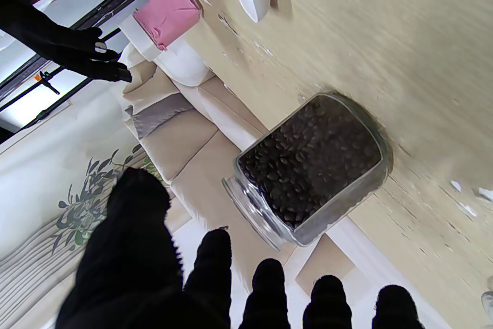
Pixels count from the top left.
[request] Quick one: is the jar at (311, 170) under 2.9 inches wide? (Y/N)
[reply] N
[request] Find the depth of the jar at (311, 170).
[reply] The jar at (311, 170) sits about 8.9 inches away.
